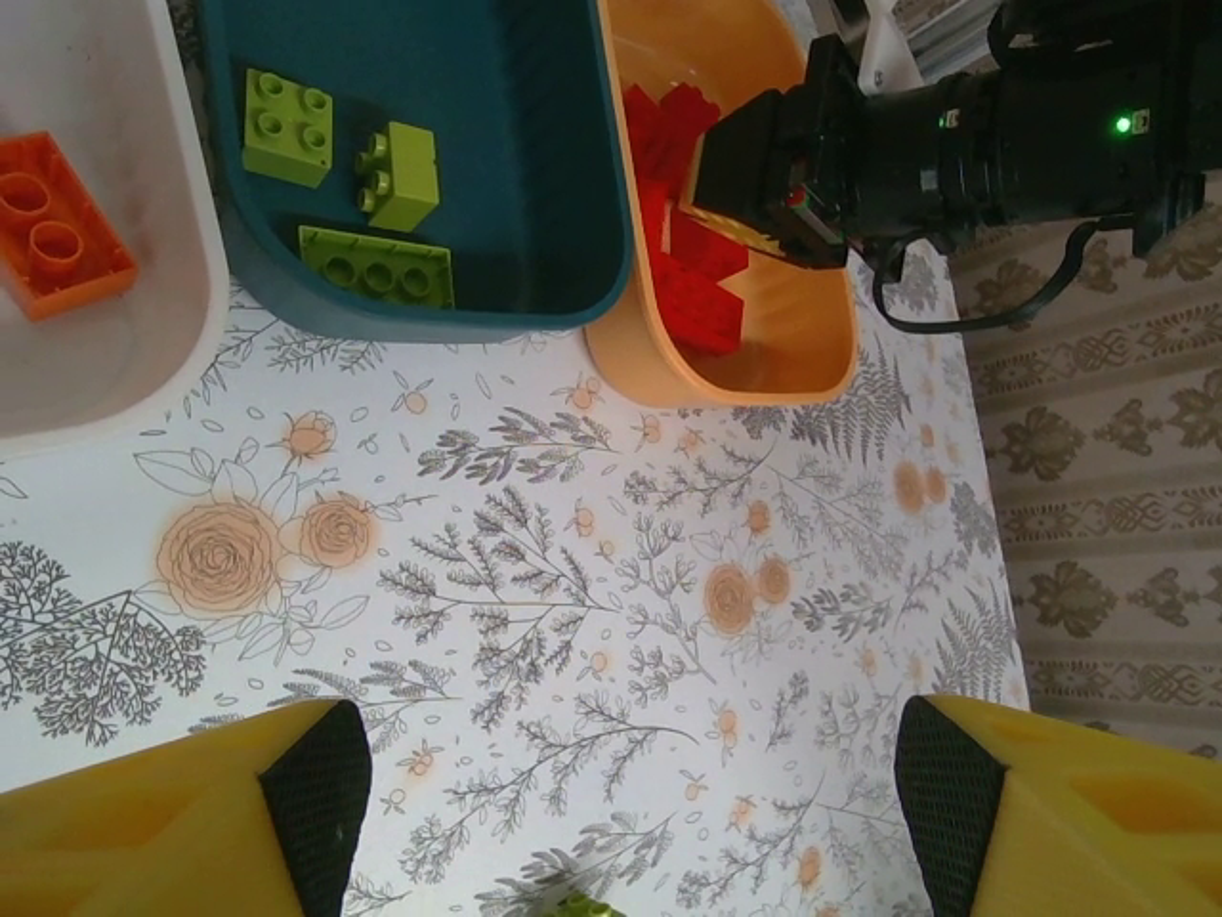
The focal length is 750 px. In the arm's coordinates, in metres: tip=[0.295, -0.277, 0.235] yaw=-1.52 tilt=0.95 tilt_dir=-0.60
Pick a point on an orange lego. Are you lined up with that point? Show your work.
Orange lego: at (58, 220)
Where the gripper would land, going straight down: (225, 684)
Offset right in the picture ≈ -0.069 m
Offset up in the picture ≈ 0.143 m
Picture right, in the arm's axes = (cos(yaw), sin(yaw)) = (cos(-1.52), sin(-1.52)) = (0.051, -0.999)
Picture up, in the arm's axes = (-sin(yaw), cos(yaw)) = (0.999, 0.051)
Move = offset right × picture right + offset up × picture up = -0.069 × (0.051, -0.999) + 0.143 × (0.999, 0.051) = (0.139, 0.076) m
Target = tip + move = (0.295, -0.277) + (0.139, 0.076) = (0.434, -0.201) m
Distance to move = √(0.139² + 0.076²) = 0.158 m
Lined up (within 0.02 m)? 0.158 ≥ 0.02, so no
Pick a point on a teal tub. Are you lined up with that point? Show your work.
Teal tub: at (516, 115)
Where the gripper would land, going straight down: (225, 684)
Offset right in the picture ≈ 0.100 m
Offset up in the picture ≈ 0.268 m
Picture right, in the arm's axes = (cos(yaw), sin(yaw)) = (cos(-1.52), sin(-1.52)) = (0.051, -0.999)
Picture up, in the arm's axes = (-sin(yaw), cos(yaw)) = (0.999, 0.051)
Move = offset right × picture right + offset up × picture up = 0.100 × (0.051, -0.999) + 0.268 × (0.999, 0.051) = (0.273, -0.086) m
Target = tip + move = (0.295, -0.277) + (0.273, -0.086) = (0.568, -0.363) m
Distance to move = √(0.273² + (-0.086)²) = 0.286 m
Lined up (within 0.02 m)? 0.286 ≥ 0.02, so no
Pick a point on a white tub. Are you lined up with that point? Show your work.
White tub: at (115, 363)
Where the gripper would land, going straight down: (225, 684)
Offset right in the picture ≈ -0.047 m
Offset up in the picture ≈ 0.105 m
Picture right, in the arm's axes = (cos(yaw), sin(yaw)) = (cos(-1.52), sin(-1.52)) = (0.051, -0.999)
Picture up, in the arm's axes = (-sin(yaw), cos(yaw)) = (0.999, 0.051)
Move = offset right × picture right + offset up × picture up = -0.047 × (0.051, -0.999) + 0.105 × (0.999, 0.051) = (0.102, 0.052) m
Target = tip + move = (0.295, -0.277) + (0.102, 0.052) = (0.397, -0.225) m
Distance to move = √(0.102² + 0.052²) = 0.114 m
Lined up (within 0.02 m)? 0.114 ≥ 0.02, so no
